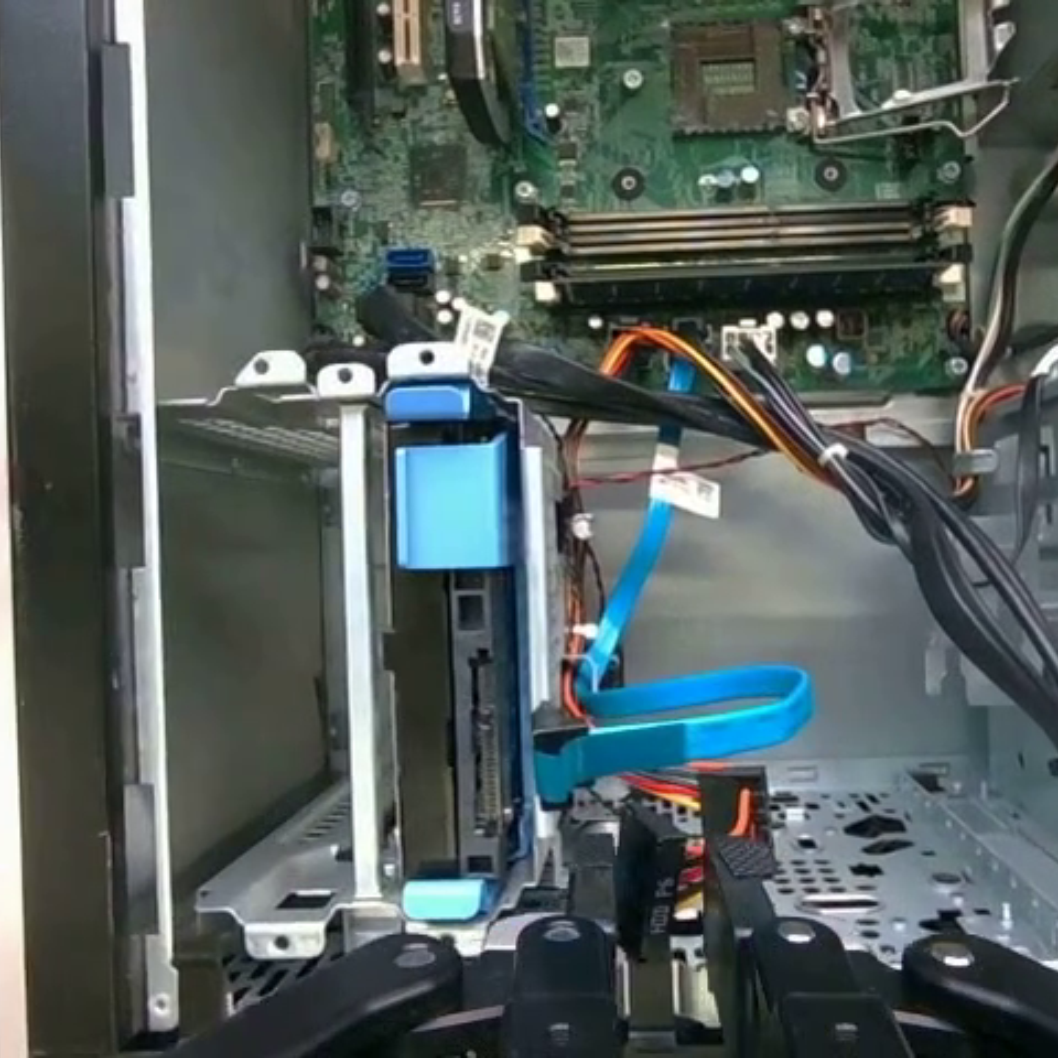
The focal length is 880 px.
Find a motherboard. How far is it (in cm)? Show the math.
Position in the image: (653, 186)
Edges: (316, 198), (968, 198)
Apparent size = 968 - 316 = 652 px
Real size ≈ 24.2 cm
Depth = focal length × real size / apparent size = 880 × 24.2 / 652 = 32.7 cm
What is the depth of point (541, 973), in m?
0.102
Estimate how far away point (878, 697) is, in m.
0.338
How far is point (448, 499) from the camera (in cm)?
18.5
